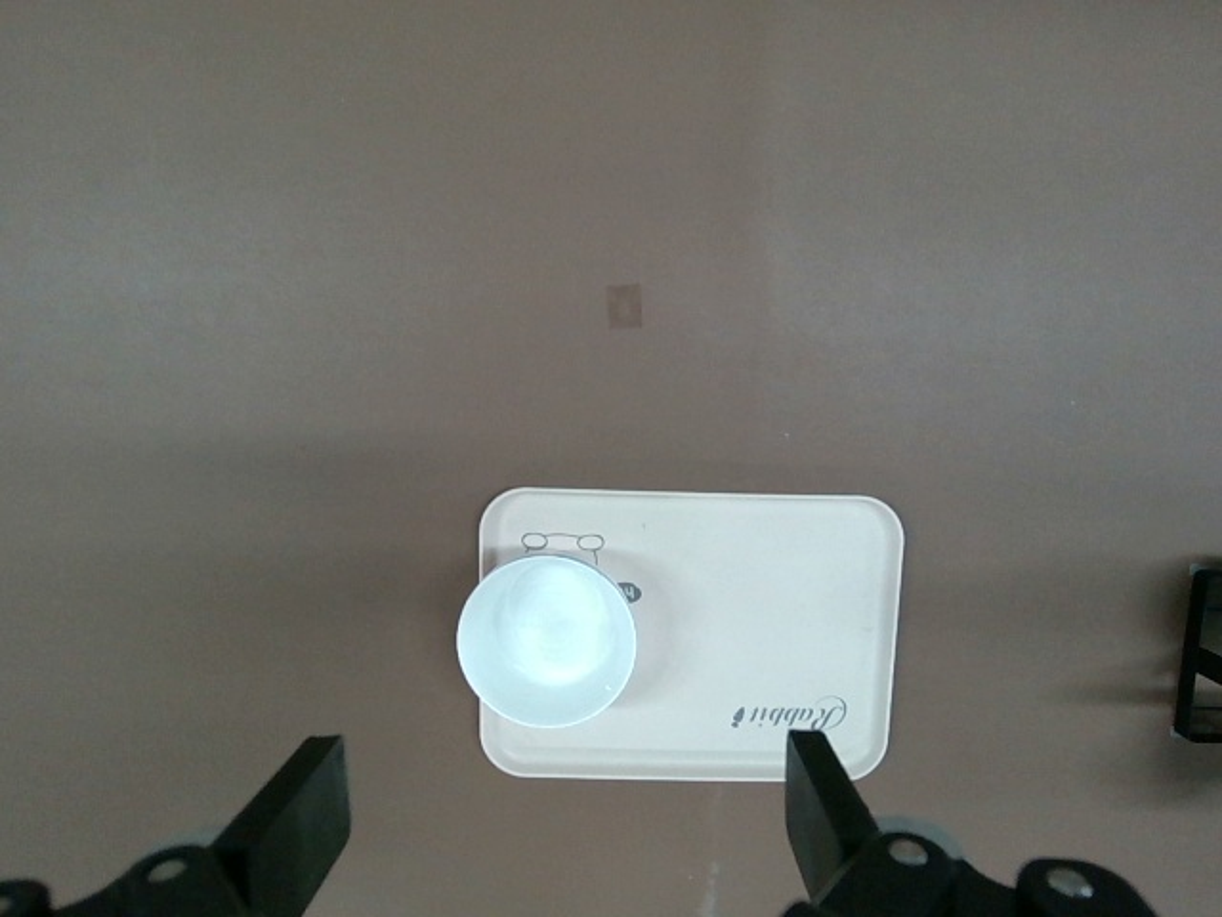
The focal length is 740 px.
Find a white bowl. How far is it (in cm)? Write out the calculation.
Pixel: (545, 625)
Endpoints: (457, 641), (634, 641)
Size in pixels = 634 - 457 = 177 px
Actual size ≈ 11.7 cm
Depth = focal length × actual size / size in pixels = 740 × 11.7 / 177 = 48.9 cm
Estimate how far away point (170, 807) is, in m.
0.564
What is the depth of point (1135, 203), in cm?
51.1
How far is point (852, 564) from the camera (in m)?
0.541
